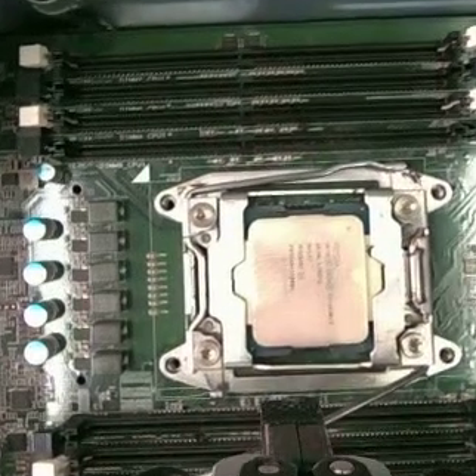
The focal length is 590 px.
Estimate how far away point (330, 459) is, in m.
0.118
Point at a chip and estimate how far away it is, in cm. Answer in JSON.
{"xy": [305, 278], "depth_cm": 19.5}
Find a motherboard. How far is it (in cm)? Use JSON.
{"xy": [153, 231], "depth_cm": 20.5}
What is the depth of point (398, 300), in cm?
19.5
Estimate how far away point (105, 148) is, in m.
0.205
